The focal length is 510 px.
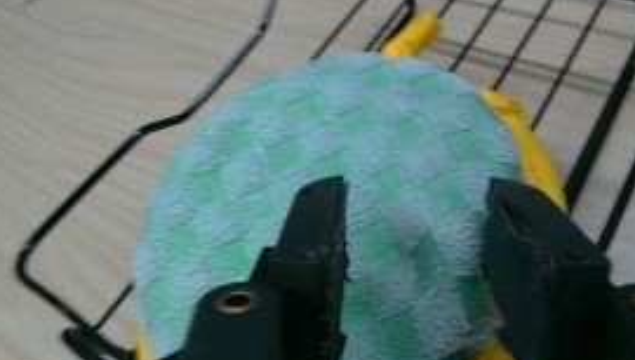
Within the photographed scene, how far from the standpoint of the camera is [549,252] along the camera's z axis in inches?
2.71

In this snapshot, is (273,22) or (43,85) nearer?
(273,22)

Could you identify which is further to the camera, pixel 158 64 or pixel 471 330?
pixel 158 64

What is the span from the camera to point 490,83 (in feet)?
0.707

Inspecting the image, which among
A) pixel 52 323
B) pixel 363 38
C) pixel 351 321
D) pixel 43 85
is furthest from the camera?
pixel 43 85

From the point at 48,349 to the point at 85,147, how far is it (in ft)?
0.339

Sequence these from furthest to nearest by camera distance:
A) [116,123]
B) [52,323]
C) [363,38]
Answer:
[116,123], [363,38], [52,323]

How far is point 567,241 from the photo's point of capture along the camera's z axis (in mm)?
71

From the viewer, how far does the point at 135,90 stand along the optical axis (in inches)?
11.21

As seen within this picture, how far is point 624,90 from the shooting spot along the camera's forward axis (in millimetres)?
190

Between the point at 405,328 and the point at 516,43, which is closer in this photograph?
the point at 405,328

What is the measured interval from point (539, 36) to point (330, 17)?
0.350 ft

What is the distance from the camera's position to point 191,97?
268mm

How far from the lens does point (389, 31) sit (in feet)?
0.826

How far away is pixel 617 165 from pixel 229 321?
16.6cm

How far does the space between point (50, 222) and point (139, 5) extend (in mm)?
205

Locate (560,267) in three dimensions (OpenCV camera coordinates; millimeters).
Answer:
(33, 12, 65)

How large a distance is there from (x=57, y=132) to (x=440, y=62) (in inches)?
7.95

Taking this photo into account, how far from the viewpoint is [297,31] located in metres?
0.272

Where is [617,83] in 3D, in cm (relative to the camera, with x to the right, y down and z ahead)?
(12.0, -3.9, 19.3)

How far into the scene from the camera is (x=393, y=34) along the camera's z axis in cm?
24.7

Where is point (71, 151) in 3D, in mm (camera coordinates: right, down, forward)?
(-123, -14, 273)

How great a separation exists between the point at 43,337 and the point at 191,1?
20.1cm
